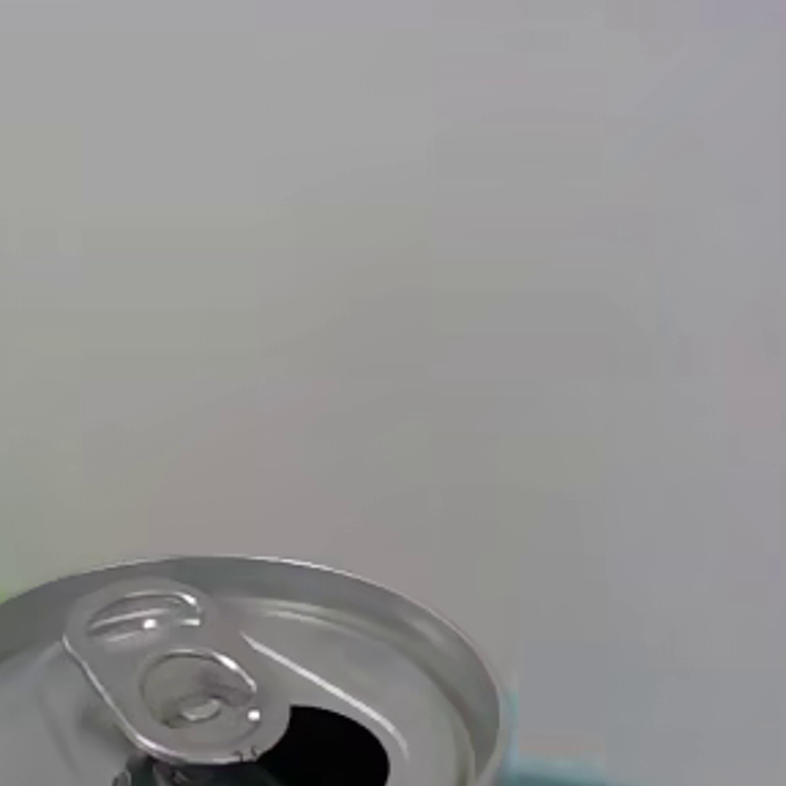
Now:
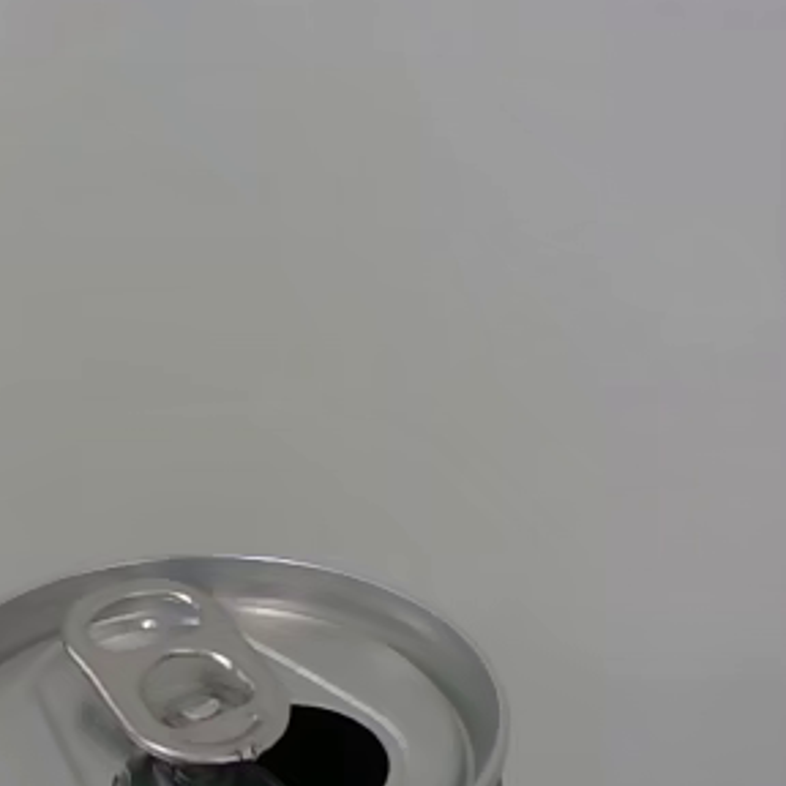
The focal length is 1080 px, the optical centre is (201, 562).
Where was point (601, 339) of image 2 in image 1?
[705, 386]
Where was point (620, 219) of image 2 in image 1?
[713, 328]
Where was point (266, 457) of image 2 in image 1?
[527, 450]
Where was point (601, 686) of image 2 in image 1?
[710, 564]
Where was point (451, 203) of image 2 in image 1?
[628, 321]
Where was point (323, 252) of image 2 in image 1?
[561, 345]
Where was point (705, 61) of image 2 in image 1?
[752, 256]
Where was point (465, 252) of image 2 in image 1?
[635, 344]
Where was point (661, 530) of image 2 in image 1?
[739, 480]
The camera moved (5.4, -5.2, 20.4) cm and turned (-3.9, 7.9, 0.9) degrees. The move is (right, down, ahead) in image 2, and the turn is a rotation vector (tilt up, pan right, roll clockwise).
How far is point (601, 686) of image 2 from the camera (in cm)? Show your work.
Match in image 1: (710, 564)
Lens distortion: small
Without the rotation = (710, 564) rotated by (3.9, -7.9, -0.9) degrees = (538, 486)
Shift in y = 486 − 686 = -200 px
Pixels from centre = 486 − 562 = -76 px
Depth = (focal length × move down − pixels from centre × move ahead) / shift = (1080 × (-5.2) − (-76) × 20.4) / (-200) = (-5616 − (-1550.4)) / (-200) = -4065.6 / (-200) = 20.3 cm
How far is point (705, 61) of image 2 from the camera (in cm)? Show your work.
Match in image 1: (752, 256)
Lens distortion: too large to triangulate
Estimated depth ≈ 16.5 cm
